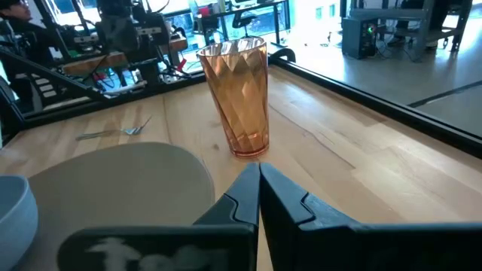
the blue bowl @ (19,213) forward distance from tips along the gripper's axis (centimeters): 10.3
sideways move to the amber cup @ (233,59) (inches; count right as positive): -0.7
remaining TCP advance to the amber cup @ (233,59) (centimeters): 20.8
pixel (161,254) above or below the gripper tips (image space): below
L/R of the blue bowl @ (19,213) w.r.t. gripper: left
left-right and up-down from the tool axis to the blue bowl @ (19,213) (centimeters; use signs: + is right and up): (-23.1, -10.4)
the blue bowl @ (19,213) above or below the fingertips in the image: below
